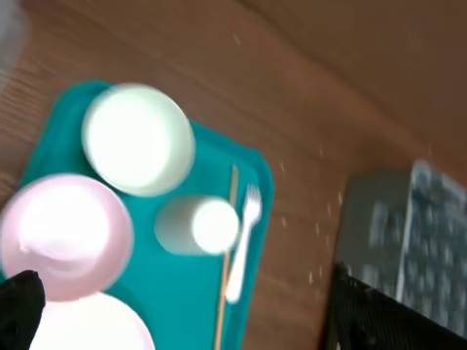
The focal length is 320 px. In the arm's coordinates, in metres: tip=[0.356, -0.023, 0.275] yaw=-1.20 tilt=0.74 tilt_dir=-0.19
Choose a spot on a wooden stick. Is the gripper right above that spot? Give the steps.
Wooden stick: at (233, 170)
Where the gripper would land: (76, 241)
Offset right in the image ≈ 0.203 m
Offset up in the image ≈ 0.094 m
Image right, in the arm's axes = (cos(yaw), sin(yaw)) = (cos(-1.20), sin(-1.20)) = (0.362, -0.932)
Image up, in the arm's axes = (-sin(yaw), cos(yaw)) = (0.932, 0.362)
Move = offset right × image right + offset up × image up = 0.203 × (0.362, -0.932) + 0.094 × (0.932, 0.362) = (0.161, -0.155) m
Goal = tip + move = (0.356, -0.023) + (0.161, -0.155) = (0.517, -0.178) m
Length of the move = √(0.161² + (-0.155)²) = 0.223 m
Lined up (within 0.02 m)? 0.223 ≥ 0.02, so no
